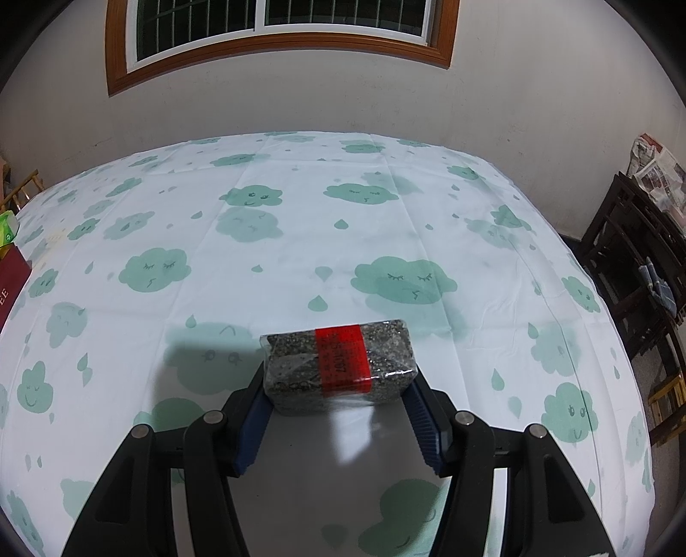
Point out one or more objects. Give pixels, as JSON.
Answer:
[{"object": "red band", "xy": [340, 364]}]

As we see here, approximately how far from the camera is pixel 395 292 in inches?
6.61

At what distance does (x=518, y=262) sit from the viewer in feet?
0.67

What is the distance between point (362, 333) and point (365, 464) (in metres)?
0.06

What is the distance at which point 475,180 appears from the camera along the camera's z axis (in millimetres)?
318

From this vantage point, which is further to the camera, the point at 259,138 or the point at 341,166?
the point at 259,138

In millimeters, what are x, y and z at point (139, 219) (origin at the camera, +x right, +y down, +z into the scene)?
(-210, -82, 212)

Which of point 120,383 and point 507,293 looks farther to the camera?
point 507,293

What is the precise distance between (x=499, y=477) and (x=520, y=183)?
1.50 m

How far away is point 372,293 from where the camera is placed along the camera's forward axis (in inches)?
6.54

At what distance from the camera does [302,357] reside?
3.79 inches

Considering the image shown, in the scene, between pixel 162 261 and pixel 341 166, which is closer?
pixel 162 261

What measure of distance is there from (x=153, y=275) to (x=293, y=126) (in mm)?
1014

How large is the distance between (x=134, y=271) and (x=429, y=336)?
222 mm

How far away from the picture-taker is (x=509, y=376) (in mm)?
131

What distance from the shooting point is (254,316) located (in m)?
0.15

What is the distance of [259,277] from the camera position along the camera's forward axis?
6.63 inches

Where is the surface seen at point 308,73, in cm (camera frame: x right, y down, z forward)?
(-11.6, -86.1, 74.3)
